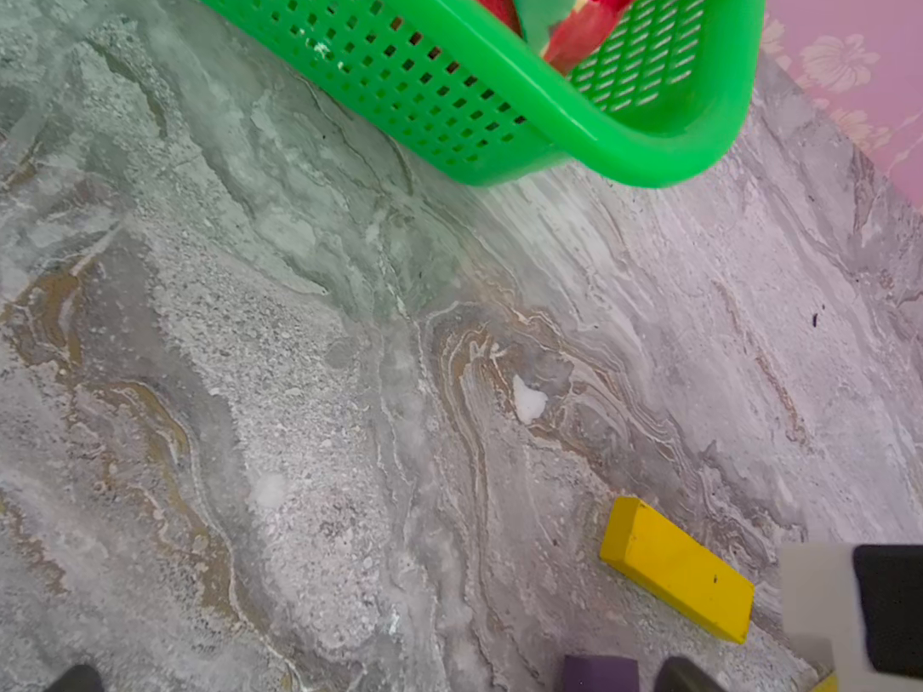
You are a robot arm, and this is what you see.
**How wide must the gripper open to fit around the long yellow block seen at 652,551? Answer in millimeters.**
33 millimeters.

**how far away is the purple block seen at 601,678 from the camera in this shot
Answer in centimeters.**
24.2 centimeters.

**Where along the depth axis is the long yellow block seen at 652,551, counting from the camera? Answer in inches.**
10.4 inches.

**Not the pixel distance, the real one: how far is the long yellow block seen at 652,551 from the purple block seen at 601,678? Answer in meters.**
0.059 meters.

